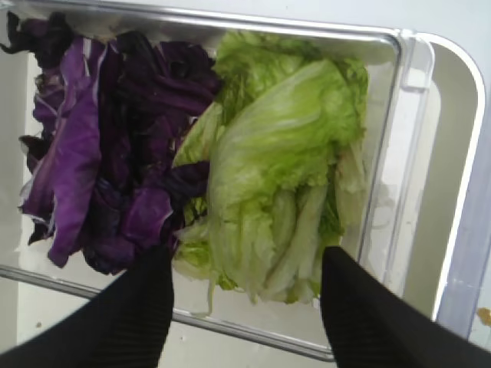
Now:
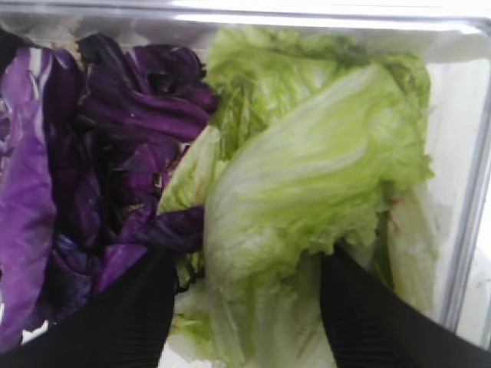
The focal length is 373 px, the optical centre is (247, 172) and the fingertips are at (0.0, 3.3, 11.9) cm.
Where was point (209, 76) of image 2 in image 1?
[217, 65]
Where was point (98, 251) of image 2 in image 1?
[128, 192]
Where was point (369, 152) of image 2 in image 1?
[322, 118]
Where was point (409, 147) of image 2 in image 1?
[348, 117]
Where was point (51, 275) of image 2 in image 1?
[91, 208]
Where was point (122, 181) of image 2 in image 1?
[144, 144]
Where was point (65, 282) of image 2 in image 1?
[100, 216]
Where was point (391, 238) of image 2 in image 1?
[337, 182]
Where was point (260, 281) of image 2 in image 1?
[247, 208]
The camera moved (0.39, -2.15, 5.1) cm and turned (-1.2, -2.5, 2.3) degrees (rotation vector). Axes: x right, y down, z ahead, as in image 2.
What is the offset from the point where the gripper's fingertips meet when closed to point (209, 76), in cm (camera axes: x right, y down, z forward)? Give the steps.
In image 1: (217, 65)
Lens distortion: small
Without the rotation = (217, 65) rotated by (1.2, 2.5, -2.3) degrees = (229, 58)
Shift in x = 229 - 209 = 20 px
Pixels from centre = 229 - 247 = -18 px
Depth = (focal length * move right - pixels from centre * move ahead) / shift = (373 * 0.39 - (-18) * 5.1) / 20 = (145.47 - (-91.8)) / 20 = 237.27 / 20 = 11.9 cm
Right of the camera = (x - centre x) * depth / focal length = (209 - 247) * 11.9 / 373 = -1.2 cm
Down from the camera = (y - centre y) * depth / focal length = (76 - 172) * 11.9 / 373 = -3.1 cm
Offset = (right, down, depth) - fingertips = (-1.2, -3.1, 11.9) - (0.0, 3.3, 11.9) = (-1.2, -6.4, 0.0) cm
Between the fingers? no
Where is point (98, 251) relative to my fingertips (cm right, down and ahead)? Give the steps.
In image 1: (128, 192)
Lens distortion: small
Without the rotation = (128, 192) rotated by (1.2, 2.5, -2.3) degrees = (147, 188)
Shift in y = 188 - 251 = -63 px
Pixels from centre = 188 - 172 = 16 px
Depth = (focal length * move down - pixels from centre * move ahead) / shift = (373 * (-2.15) - 16 * 5.1) / (-63) = (-801.95 - 81.6) / (-63) = -883.55 / (-63) = 14.0 cm
Right of the camera = (x - centre x) * depth / focal length = (98 - 247) * 14.0 / 373 = -5.6 cm
Down from the camera = (y - centre y) * depth / focal length = (251 - 172) * 14.0 / 373 = 3.0 cm
Offset = (right, down, depth) - fingertips = (-5.6, 3.0, 14.0) - (0.0, 3.3, 11.9) = (-5.6, -0.3, 2.1) cm
Between the fingers? no
